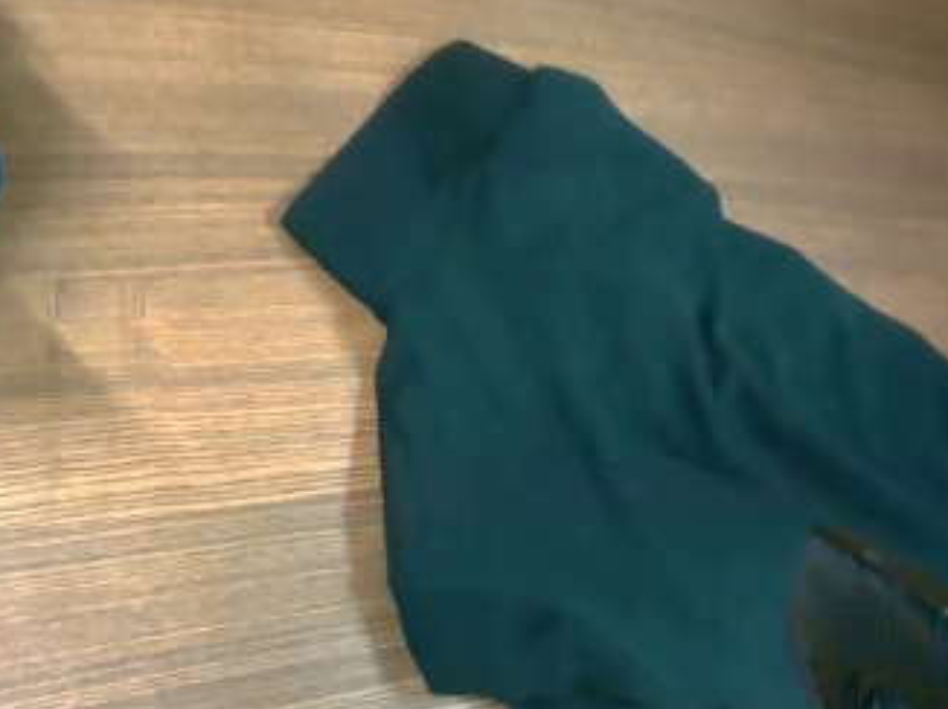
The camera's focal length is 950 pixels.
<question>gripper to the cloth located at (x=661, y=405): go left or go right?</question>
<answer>The cloth located at (x=661, y=405)? right.</answer>
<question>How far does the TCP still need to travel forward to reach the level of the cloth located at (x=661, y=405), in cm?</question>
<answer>That'd be 32.4 cm.</answer>
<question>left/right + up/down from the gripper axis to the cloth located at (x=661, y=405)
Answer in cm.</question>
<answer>Go 16.3 cm to the right and 21.6 cm down.</answer>
